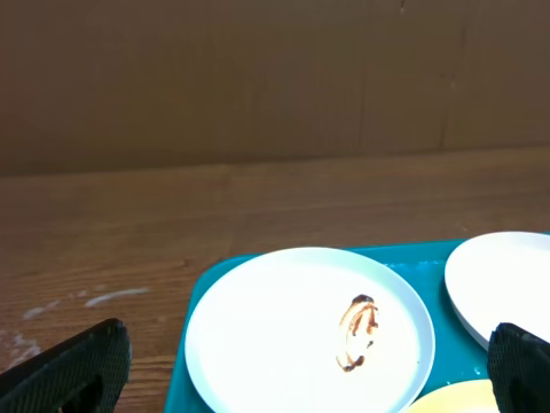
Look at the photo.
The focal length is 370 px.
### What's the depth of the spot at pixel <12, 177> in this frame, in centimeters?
62.7 cm

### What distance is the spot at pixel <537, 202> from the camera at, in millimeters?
461 mm

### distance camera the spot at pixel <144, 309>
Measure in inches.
13.7 in

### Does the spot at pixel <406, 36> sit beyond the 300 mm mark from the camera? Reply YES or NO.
YES

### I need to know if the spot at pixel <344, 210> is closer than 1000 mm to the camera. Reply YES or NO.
YES

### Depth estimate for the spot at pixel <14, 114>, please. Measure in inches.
23.9 in

